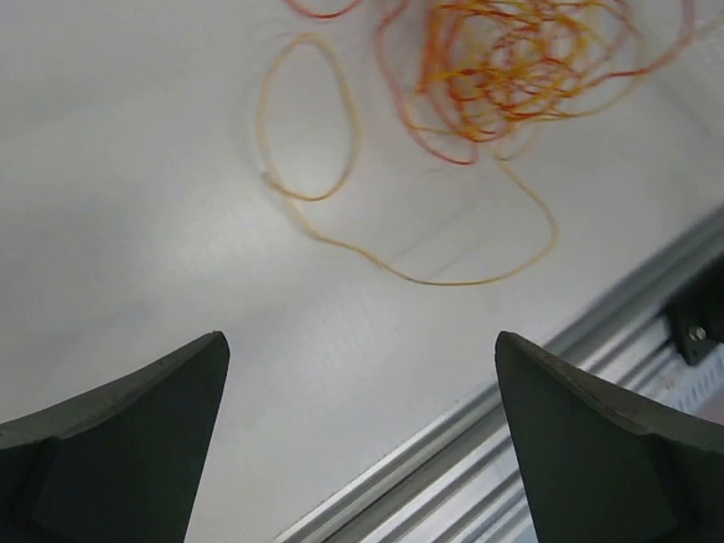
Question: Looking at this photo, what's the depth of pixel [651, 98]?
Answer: 41.8 centimeters

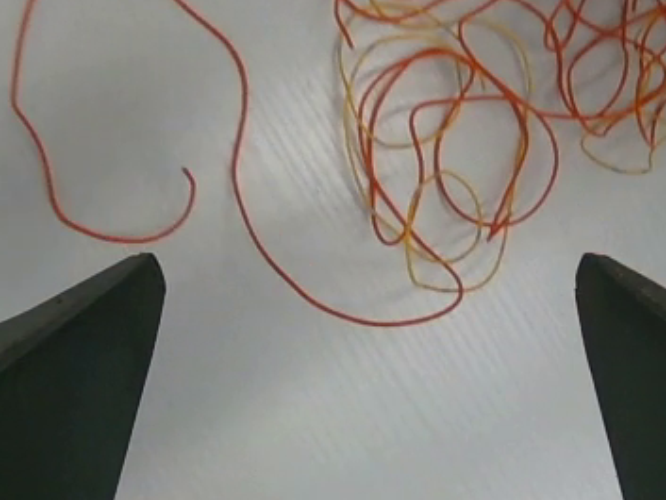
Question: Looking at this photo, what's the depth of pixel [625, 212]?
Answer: 36.0 centimeters

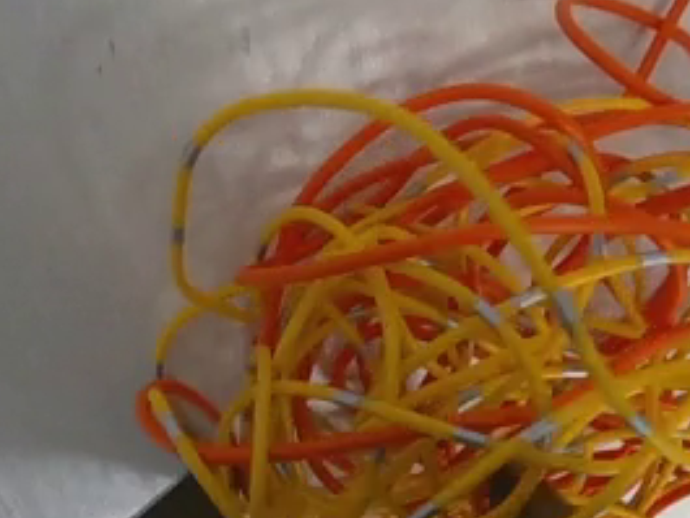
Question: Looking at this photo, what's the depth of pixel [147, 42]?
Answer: 11.6 centimeters

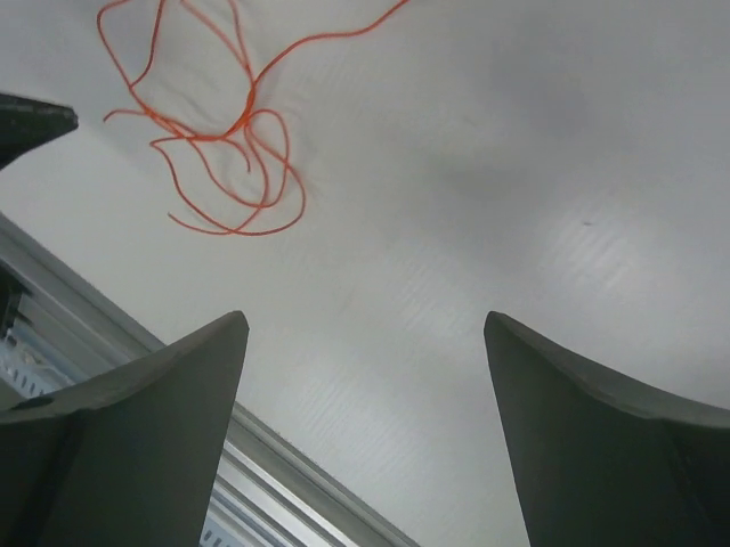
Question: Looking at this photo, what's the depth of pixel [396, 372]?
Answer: 31.7 centimeters

